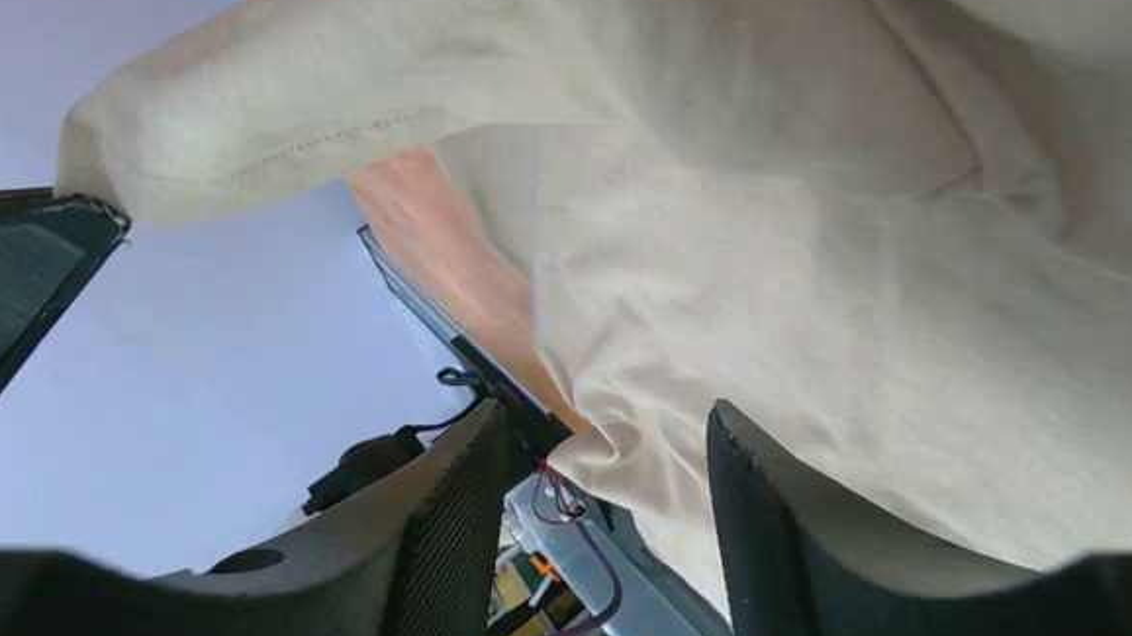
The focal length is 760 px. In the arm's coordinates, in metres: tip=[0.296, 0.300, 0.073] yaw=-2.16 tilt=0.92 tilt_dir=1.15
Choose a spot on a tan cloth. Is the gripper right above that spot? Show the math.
Tan cloth: pixel (990, 345)
Going straight down, the gripper lands at: (810, 272)
Offset right in the image ≈ 0.039 m
Offset up in the image ≈ 0.020 m, after correcting for the viewing angle (in raw pixels, the point is below the landing spot)
Image right, in the arm's axes = (cos(yaw), sin(yaw)) = (cos(-2.16), sin(-2.16)) = (-0.556, -0.831)
Image up, in the arm's axes = (-sin(yaw), cos(yaw)) = (0.831, -0.556)
Move = offset right × image right + offset up × image up = 0.039 × (-0.556, -0.831) + 0.020 × (0.831, -0.556) = (-0.005, -0.044) m
Target = tip + move = (0.296, 0.300) + (-0.005, -0.044) = (0.291, 0.256) m
Length of the move = √((-0.005)² + (-0.044)²) = 0.044 m
Lined up (within 0.02 m)? 0.044 ≥ 0.02, so no
